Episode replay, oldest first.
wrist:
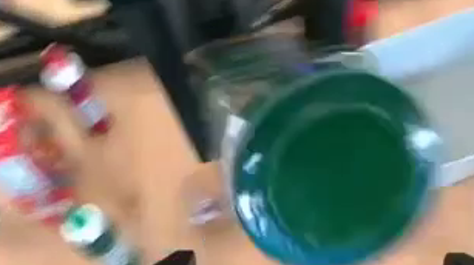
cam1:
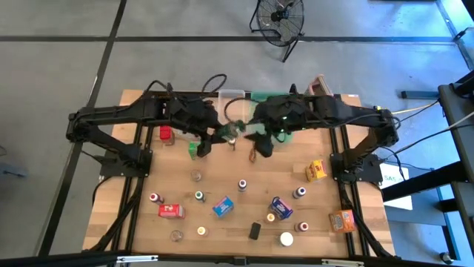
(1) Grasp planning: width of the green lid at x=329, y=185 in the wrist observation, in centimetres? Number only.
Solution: 4.4
